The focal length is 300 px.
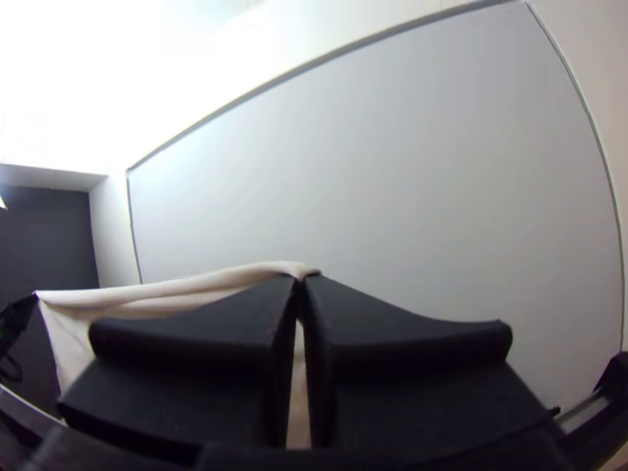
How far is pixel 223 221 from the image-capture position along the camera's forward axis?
101.1 centimetres

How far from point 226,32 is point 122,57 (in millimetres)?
625

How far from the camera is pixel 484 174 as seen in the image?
0.681 metres

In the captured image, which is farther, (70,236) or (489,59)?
(70,236)

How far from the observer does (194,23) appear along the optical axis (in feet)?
3.331

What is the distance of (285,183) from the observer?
0.906 meters

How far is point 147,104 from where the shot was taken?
1.182 metres

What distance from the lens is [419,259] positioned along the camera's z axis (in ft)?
2.517

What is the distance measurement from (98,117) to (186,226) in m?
1.088

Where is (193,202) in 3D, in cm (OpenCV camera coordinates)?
(-45.6, -11.7, 106.7)

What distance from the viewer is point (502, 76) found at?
622mm

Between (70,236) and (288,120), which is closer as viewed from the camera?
(288,120)

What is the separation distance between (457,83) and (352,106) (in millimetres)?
316

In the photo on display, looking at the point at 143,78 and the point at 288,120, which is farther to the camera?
the point at 143,78

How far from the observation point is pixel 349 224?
835mm

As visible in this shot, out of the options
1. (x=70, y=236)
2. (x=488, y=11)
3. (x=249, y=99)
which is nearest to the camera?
(x=488, y=11)

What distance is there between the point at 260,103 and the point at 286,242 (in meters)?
0.471

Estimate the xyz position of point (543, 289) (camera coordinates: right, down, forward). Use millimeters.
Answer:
(624, 168, 632)

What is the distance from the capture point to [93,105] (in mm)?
1286

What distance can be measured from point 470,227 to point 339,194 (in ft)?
1.231

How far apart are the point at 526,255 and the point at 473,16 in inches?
27.93

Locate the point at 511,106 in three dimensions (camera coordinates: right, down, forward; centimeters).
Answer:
(54.1, -32.7, 62.6)

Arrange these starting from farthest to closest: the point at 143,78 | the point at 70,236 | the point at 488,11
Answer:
the point at 70,236 > the point at 143,78 > the point at 488,11
